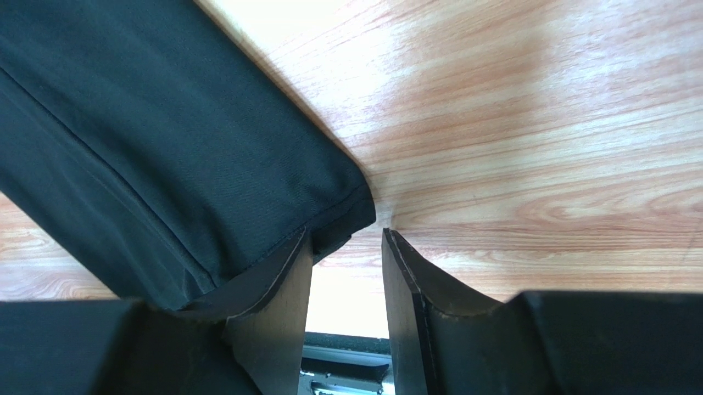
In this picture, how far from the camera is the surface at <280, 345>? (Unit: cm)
About 7.8 centimetres
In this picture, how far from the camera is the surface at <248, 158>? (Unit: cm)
About 15.8 centimetres
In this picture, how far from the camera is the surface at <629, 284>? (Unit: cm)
About 12.8 centimetres
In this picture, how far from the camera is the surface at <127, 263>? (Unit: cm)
About 25.2 centimetres
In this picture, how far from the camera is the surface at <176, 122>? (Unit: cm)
About 16.4 centimetres
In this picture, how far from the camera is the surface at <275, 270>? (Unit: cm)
About 9.7 centimetres
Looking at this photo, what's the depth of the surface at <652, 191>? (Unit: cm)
About 11.0 centimetres
